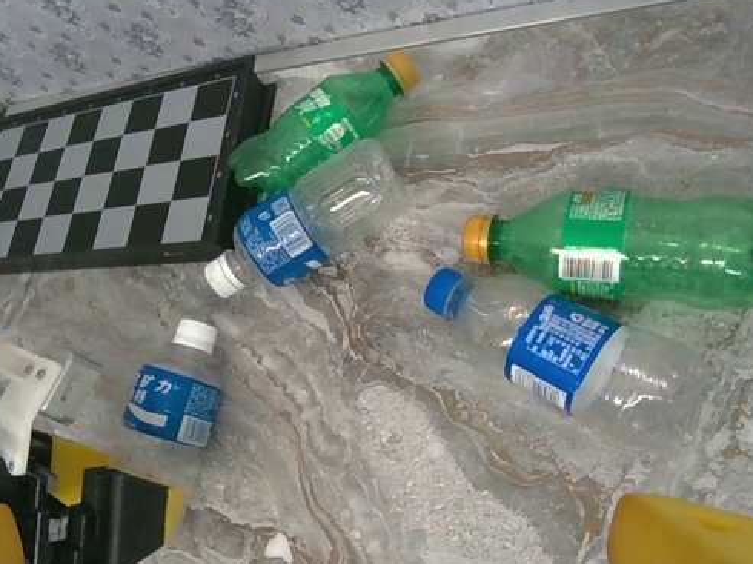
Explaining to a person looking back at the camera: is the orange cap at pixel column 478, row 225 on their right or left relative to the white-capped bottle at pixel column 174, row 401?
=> Left.
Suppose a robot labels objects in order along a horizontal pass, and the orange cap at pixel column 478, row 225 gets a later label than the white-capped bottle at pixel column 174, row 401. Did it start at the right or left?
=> Left.
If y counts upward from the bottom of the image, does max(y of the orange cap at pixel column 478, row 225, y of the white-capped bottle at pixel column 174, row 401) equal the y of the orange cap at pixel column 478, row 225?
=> Yes.
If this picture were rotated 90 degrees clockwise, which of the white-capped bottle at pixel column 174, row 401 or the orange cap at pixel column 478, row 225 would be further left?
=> The white-capped bottle.
